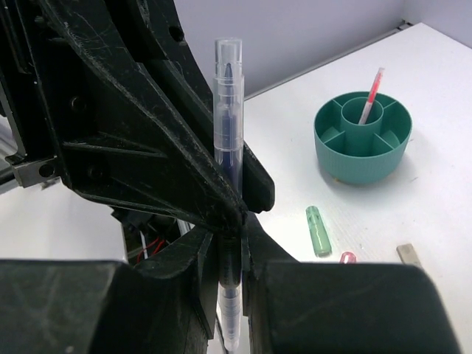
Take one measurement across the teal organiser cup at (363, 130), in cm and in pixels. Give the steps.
Actual size: about 16.4 cm
Edge pixels: (363, 91), (363, 184)
Apparent size = 184 - 91 = 93 px
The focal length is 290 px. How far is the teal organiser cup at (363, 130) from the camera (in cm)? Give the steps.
Depth = focal length * actual size / apparent size = 290 * 16.4 / 93 = 51.1 cm
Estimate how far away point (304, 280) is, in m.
0.03
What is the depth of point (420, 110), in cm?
56.6
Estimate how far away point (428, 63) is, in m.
0.64
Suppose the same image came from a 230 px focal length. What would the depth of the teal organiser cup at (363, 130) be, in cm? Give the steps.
Depth = focal length * actual size / apparent size = 230 * 16.4 / 93 = 40.6 cm
